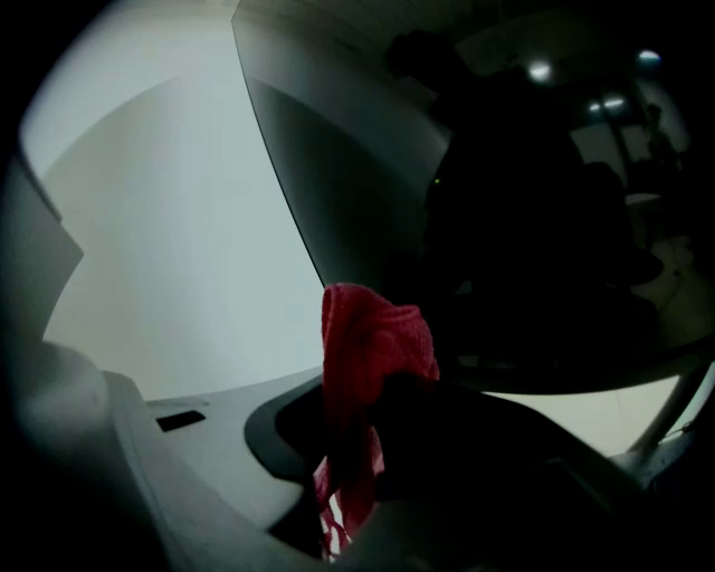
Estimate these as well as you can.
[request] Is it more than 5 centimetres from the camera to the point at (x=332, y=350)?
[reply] Yes
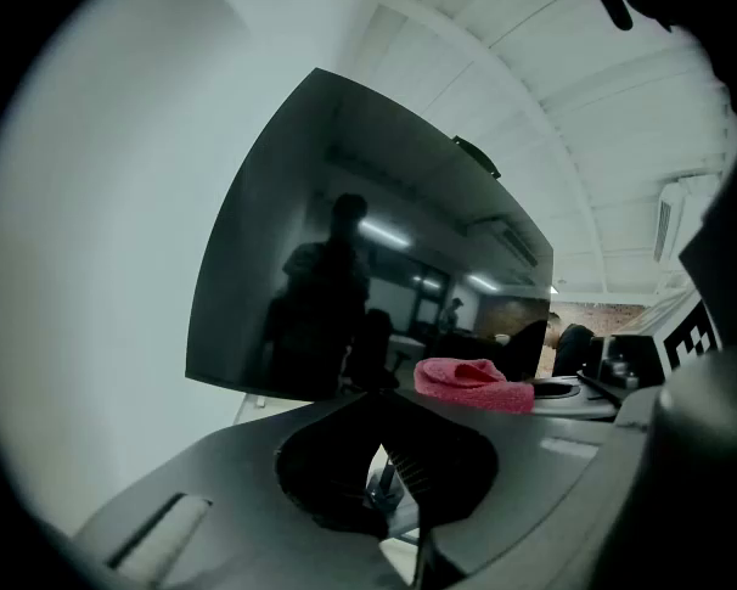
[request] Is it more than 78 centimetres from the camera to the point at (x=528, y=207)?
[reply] Yes
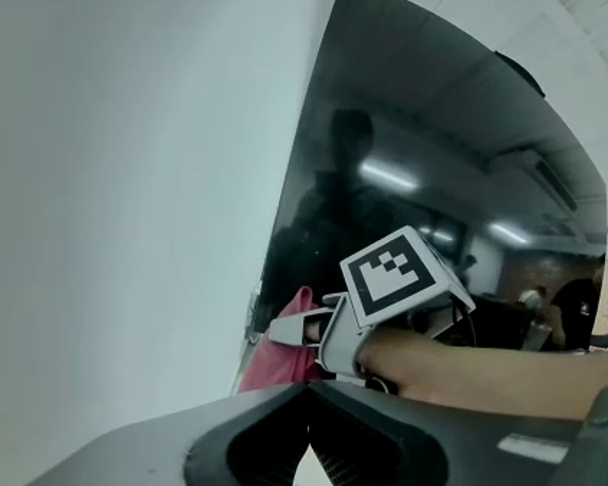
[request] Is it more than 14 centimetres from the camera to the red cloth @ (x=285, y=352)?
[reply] Yes
